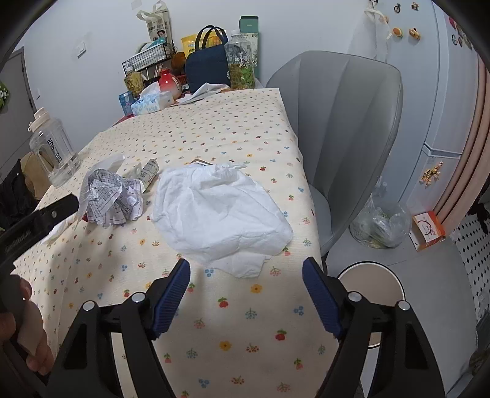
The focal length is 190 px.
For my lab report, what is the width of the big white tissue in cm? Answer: 8.6 cm.
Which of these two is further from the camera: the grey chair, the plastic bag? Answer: The plastic bag.
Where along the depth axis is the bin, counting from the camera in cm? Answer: 41.8 cm.
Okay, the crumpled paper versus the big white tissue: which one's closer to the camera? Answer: The big white tissue.
